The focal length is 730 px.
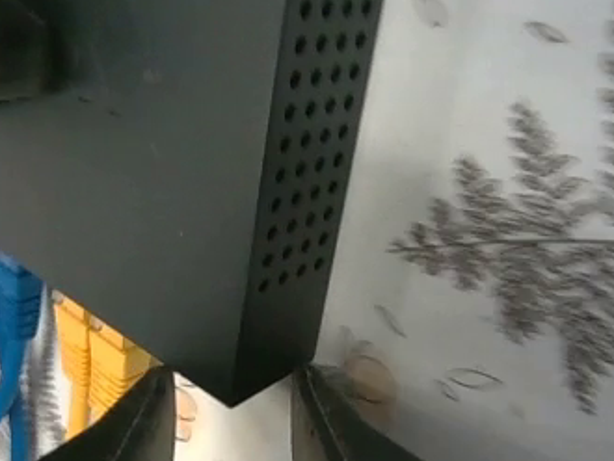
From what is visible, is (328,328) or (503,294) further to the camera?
(328,328)

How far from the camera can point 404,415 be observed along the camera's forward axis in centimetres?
13.6

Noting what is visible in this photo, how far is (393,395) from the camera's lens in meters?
0.137

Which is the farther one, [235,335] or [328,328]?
[328,328]

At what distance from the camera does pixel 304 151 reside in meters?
0.117

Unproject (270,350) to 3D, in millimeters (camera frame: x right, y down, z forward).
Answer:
(-7, 22, 132)

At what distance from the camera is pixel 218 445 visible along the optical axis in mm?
174

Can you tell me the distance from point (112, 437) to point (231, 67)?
2.20 inches

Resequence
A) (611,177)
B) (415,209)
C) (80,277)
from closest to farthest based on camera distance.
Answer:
(611,177) < (415,209) < (80,277)

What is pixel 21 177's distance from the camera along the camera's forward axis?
6.08 inches

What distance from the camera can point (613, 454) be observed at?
0.113m

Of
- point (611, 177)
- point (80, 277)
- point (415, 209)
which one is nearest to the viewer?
point (611, 177)

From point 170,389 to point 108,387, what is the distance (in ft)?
0.162

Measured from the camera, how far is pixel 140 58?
120 mm

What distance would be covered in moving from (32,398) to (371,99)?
0.163 m

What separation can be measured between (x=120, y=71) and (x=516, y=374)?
3.27 inches

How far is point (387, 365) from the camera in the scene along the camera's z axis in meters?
0.136

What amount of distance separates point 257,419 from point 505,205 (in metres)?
0.078

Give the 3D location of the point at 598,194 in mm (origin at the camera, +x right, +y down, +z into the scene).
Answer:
(41, -5, 107)

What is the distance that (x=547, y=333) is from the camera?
0.380ft

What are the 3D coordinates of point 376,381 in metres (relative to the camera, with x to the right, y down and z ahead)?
(0.013, 0.029, 0.139)

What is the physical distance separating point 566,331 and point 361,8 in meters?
0.059
